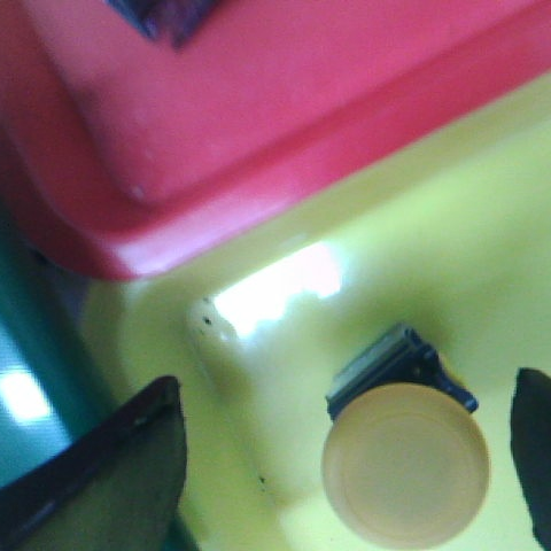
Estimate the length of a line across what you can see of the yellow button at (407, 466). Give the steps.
Physical span ≈ 3.8 cm
Edges: (323, 466), (489, 466)
Span in the image = 489 - 323 = 166 px
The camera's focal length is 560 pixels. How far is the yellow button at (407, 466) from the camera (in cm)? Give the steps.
Depth = focal length * physical span / span in the image = 560 * 3.8 / 166 = 12.8 cm
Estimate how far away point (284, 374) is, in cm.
20.6
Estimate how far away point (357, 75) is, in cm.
19.8
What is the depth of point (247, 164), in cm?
19.2
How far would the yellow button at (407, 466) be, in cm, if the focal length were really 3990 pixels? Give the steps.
Depth = focal length * physical span / span in the image = 3990 * 3.8 / 166 = 91.3 cm
